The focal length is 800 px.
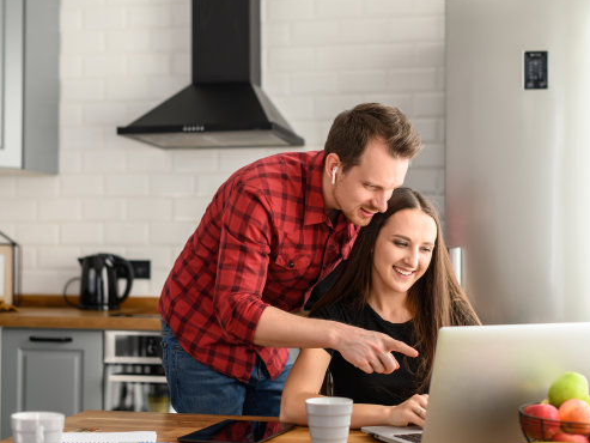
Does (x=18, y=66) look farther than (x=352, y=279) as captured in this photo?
Yes

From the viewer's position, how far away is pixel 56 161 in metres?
3.82

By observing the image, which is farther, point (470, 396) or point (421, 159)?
point (421, 159)

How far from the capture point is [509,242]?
9.12 ft

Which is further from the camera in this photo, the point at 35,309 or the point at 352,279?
the point at 35,309

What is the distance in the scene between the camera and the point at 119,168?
3.76 meters

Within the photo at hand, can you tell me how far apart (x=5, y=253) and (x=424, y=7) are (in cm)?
224

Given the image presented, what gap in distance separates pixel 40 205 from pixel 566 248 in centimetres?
243

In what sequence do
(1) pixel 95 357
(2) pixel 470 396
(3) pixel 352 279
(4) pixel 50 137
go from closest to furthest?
(2) pixel 470 396
(3) pixel 352 279
(1) pixel 95 357
(4) pixel 50 137

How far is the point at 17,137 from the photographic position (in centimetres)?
358

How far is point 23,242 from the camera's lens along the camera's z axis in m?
3.85

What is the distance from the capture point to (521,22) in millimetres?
2815

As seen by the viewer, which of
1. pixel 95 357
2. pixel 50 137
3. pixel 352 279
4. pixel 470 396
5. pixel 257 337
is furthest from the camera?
pixel 50 137

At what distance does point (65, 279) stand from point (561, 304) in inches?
89.8

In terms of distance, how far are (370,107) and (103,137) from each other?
7.49ft

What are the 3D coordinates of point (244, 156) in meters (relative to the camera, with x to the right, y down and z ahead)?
(-0.23, -0.29, 3.62)

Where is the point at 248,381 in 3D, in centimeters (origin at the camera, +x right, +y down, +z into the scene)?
(-13, 44, 219)

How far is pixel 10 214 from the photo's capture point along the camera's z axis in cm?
387

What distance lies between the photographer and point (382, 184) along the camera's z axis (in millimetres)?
1761

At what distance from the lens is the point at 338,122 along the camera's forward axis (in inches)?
71.9

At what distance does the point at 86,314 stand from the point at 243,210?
1.74 metres

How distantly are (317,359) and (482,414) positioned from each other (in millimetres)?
531

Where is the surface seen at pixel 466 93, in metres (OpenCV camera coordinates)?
(0.61, -0.46, 2.85)
